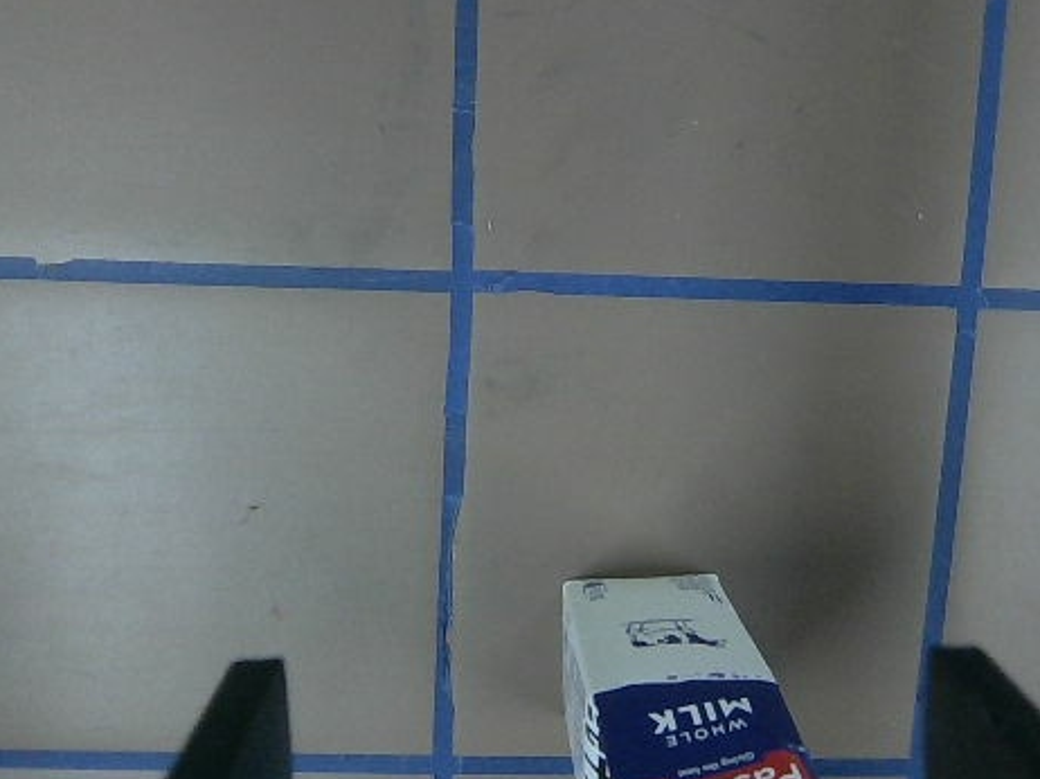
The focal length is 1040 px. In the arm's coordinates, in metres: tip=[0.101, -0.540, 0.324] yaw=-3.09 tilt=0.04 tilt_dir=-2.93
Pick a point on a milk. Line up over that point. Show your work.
Milk: pixel (698, 726)
Where the gripper would land: (525, 362)
Offset right in the image: about 0.055 m
Offset up in the image: about -0.112 m
Image right, in the arm's axes = (cos(yaw), sin(yaw)) = (cos(-3.09), sin(-3.09)) = (-0.999, -0.052)
Image up, in the arm's axes = (-sin(yaw), cos(yaw)) = (0.052, -0.999)
Move = offset right * image right + offset up * image up = 0.055 * (-0.999, -0.052) + (-0.112) * (0.052, -0.999) = (-0.061, 0.109) m
Goal = tip + move = (0.101, -0.540) + (-0.061, 0.109) = (0.040, -0.431) m
Length of the move = sqrt((-0.061)^2 + 0.109^2) = 0.125 m
Lined up before the move (within 0.02 m)? 0.125 >= 0.02, so no
